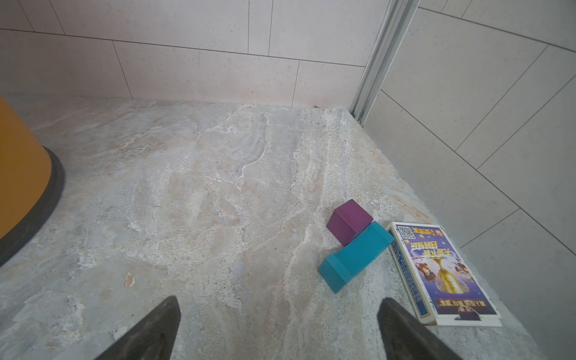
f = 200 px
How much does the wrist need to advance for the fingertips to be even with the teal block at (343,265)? 7.2 centimetres
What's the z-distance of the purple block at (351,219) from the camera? 20.8 centimetres
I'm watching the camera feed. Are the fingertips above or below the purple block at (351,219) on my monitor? below
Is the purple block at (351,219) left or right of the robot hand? right
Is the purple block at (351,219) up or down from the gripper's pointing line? down
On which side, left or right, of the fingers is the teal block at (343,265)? right
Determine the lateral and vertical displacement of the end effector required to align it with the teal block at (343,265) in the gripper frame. right 5.5 centimetres; down 5.1 centimetres
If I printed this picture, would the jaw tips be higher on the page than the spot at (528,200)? no
